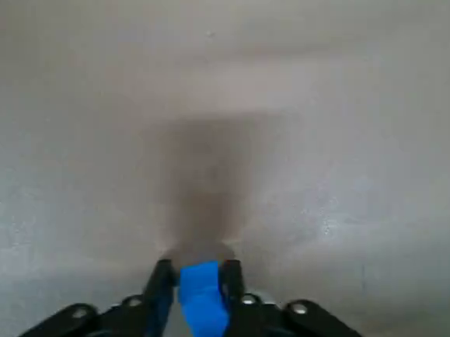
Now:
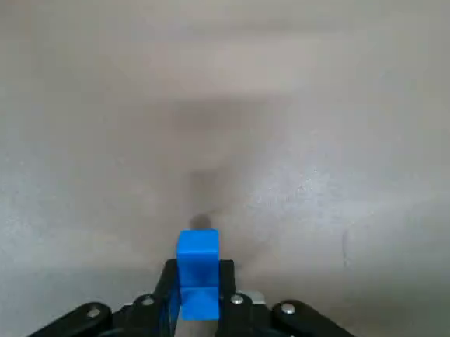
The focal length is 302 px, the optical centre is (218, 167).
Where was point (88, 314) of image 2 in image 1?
on the gripper
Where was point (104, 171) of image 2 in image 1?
[116, 215]
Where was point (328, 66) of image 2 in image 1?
[345, 104]
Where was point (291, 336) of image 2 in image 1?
on the gripper
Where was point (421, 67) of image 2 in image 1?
[440, 103]
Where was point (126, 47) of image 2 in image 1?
[138, 91]
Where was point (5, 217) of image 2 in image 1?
[13, 263]
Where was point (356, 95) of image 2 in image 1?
[374, 132]
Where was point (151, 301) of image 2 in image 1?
on the gripper
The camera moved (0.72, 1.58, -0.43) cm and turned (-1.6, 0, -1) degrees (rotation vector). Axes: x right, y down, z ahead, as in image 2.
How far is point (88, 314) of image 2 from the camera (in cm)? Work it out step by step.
Match in image 1: it moves with the camera, so can't triangulate
Depth by eye ≈ 10.0 cm
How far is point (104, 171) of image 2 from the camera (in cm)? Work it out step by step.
Match in image 1: (116, 215)
Lens distortion: small
Corrected for the turn = (116, 215) rotated by (1.6, 0, 1) degrees = (116, 205)
Shift in y = 205 - 171 = 34 px
Pixels from centre = 205 - 167 = 38 px
Depth = (focal length × move down - pixels from centre × move ahead) / shift = (302 × 1.58 - 38 × (-0.43)) / 34 = (477.16 - (-16.34)) / 34 = 493.5 / 34 = 14.5 cm
